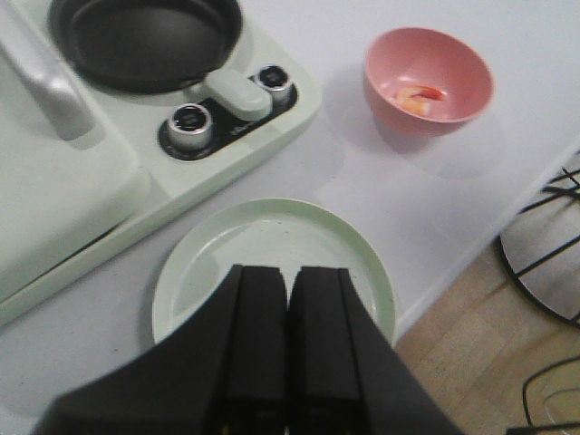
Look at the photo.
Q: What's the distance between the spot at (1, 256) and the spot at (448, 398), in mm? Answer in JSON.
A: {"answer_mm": 1141}
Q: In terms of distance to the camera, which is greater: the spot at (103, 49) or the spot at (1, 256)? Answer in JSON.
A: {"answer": "spot at (103, 49)"}
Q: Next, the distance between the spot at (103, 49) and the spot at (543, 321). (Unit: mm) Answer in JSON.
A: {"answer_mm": 1335}
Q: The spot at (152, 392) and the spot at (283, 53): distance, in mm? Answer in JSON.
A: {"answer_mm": 404}
